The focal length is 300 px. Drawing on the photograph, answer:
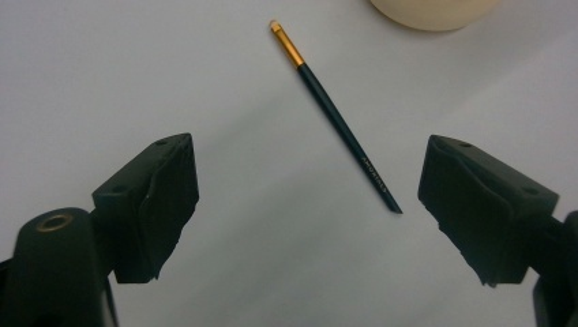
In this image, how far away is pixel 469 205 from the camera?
0.080 meters

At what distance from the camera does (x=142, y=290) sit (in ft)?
0.523

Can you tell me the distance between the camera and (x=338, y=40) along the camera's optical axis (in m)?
0.203

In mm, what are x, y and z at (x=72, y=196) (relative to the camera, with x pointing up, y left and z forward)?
(-19, 127, 173)

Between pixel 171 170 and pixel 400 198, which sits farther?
pixel 400 198

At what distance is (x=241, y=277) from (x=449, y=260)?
0.379 feet

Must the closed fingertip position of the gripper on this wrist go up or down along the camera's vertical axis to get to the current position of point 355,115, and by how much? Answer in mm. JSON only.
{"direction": "up", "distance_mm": 33}

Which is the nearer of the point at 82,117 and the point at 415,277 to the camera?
the point at 415,277

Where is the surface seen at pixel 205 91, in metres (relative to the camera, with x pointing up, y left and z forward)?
(0.047, 0.054, 0.192)

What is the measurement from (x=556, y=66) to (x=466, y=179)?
189 millimetres

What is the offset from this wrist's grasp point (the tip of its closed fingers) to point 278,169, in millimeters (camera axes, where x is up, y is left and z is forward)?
(-2, 16, 66)

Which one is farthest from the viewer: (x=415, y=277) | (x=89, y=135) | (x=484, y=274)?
(x=89, y=135)

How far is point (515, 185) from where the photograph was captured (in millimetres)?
69

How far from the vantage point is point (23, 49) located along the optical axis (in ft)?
0.655

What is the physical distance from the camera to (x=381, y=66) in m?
0.197

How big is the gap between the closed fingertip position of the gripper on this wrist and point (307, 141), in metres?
0.073

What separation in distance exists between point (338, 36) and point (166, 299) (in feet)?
0.640

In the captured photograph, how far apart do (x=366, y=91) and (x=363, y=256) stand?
0.337 feet

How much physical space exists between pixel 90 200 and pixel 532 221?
20.1cm

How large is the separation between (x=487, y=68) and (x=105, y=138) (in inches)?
9.92

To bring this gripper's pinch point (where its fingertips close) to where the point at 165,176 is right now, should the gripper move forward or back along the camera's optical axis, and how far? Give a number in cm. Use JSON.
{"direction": "back", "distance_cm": 3.0}

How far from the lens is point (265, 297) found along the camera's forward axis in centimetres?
15.9

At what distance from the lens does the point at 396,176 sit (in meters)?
0.177

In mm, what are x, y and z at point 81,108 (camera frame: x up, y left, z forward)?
(36, 133, 188)

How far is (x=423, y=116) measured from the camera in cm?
18.8

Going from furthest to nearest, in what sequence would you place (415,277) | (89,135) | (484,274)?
(89,135)
(415,277)
(484,274)
